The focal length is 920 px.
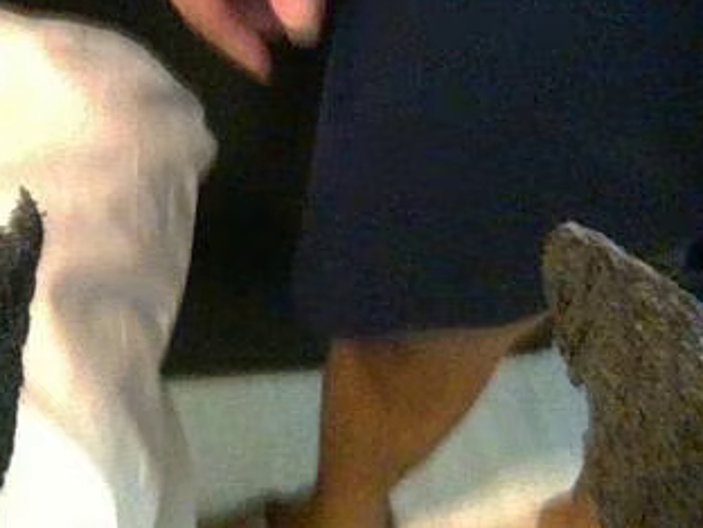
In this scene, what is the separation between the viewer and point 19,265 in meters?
0.101

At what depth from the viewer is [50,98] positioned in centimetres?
39.4

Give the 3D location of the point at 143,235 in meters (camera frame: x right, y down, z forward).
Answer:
(-0.089, -0.012, 0.384)

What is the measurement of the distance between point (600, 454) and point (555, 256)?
2.5 cm

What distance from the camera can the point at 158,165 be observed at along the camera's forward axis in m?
0.413

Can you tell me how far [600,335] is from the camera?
10.6 cm

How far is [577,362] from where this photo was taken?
0.369ft

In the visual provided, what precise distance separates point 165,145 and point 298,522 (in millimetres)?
479

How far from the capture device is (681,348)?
0.091m

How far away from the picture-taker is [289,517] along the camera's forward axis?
2.703ft

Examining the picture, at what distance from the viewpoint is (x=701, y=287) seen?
0.093 meters

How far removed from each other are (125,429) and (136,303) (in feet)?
0.202

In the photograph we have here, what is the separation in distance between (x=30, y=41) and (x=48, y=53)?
1.2cm

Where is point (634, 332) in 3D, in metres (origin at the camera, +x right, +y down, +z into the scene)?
(0.028, 0.007, 0.099)

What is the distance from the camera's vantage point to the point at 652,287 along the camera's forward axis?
0.096m

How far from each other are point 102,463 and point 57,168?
132 mm

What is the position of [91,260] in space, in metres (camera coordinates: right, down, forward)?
(-0.101, -0.001, 0.346)
